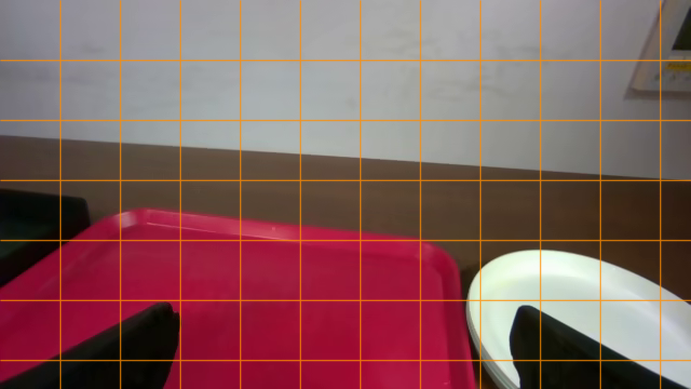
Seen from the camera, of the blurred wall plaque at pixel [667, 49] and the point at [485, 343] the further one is the blurred wall plaque at pixel [667, 49].
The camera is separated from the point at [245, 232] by 41.4 centimeters.
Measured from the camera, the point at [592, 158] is 56.7 centimeters away.
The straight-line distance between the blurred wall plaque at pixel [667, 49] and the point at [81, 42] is 91.1 centimeters.
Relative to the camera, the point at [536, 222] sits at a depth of 44.9 centimeters.
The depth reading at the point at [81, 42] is 60.8 centimeters.
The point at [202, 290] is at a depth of 33.6 centimeters.
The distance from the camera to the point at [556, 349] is 7.5 centimeters.
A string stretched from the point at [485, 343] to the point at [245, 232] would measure 27.7 centimeters.
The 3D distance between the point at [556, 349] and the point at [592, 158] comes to 61.7 centimeters.
